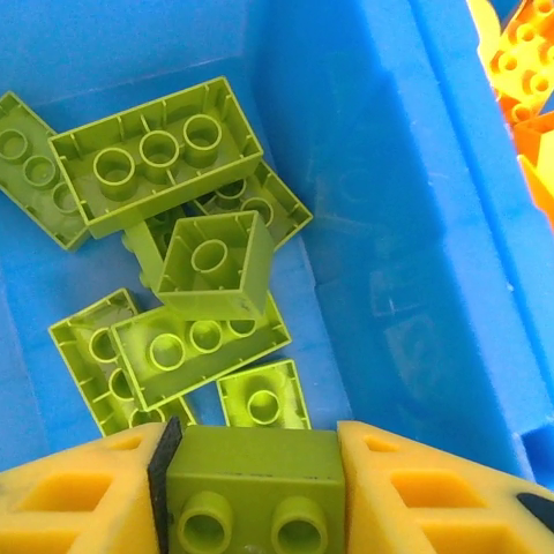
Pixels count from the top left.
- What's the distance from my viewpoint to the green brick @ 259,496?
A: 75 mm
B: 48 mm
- A
